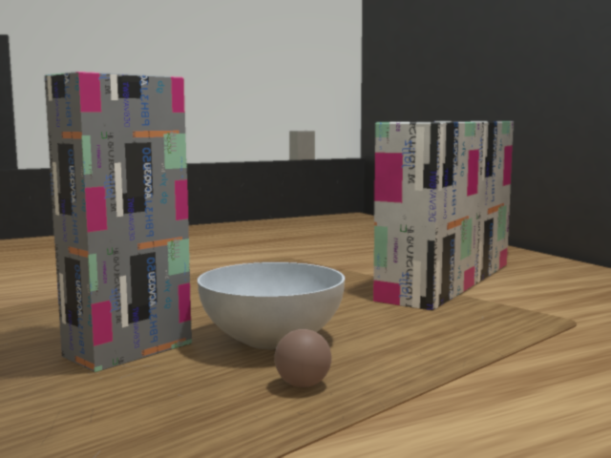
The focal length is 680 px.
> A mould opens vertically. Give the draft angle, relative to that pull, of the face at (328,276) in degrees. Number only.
5
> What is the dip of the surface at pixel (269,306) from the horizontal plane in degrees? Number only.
83
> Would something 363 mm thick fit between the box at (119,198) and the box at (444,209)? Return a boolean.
false
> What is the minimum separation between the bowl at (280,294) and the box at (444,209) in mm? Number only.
96
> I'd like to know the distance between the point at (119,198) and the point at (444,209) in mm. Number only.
317
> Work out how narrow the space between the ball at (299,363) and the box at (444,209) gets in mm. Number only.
204
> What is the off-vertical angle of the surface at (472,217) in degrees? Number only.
0
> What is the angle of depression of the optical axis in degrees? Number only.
9
